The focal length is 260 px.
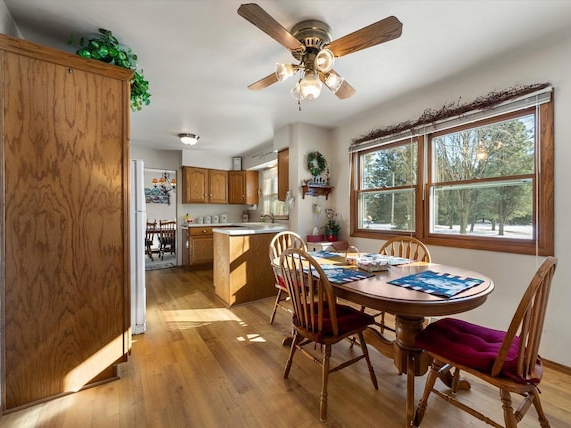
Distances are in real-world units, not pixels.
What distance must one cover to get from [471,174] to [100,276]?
3147 millimetres

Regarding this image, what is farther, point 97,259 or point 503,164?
point 503,164

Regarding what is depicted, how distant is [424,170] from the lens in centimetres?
270

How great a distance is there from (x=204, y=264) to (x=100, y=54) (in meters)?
4.14

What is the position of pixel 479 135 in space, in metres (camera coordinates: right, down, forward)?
(1.80, -0.73, 2.32)

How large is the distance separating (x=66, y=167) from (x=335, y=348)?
2.37m

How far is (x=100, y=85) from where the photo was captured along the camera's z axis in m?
1.73

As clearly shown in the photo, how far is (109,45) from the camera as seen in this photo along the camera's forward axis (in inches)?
69.6

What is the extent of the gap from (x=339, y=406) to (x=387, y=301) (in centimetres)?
82

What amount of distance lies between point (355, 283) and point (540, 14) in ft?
6.77

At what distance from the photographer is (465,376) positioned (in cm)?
177

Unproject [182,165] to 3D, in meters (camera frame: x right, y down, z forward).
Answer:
(-2.11, -1.00, 5.35)

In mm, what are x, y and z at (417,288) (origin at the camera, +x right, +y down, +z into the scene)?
(701, 394, 1333)

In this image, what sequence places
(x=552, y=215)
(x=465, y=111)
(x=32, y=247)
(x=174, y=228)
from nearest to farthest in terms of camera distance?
(x=32, y=247)
(x=552, y=215)
(x=465, y=111)
(x=174, y=228)

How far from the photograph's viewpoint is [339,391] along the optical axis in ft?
5.41

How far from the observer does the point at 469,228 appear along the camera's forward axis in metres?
2.38

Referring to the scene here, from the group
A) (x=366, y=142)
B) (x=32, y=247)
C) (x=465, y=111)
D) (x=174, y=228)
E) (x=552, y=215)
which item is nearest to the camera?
(x=32, y=247)

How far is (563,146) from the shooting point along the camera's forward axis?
5.89 feet

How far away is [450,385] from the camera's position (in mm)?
1590

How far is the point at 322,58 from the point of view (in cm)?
154

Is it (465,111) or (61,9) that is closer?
(61,9)

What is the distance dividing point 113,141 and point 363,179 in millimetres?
2830

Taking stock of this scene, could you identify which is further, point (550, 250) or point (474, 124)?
point (474, 124)
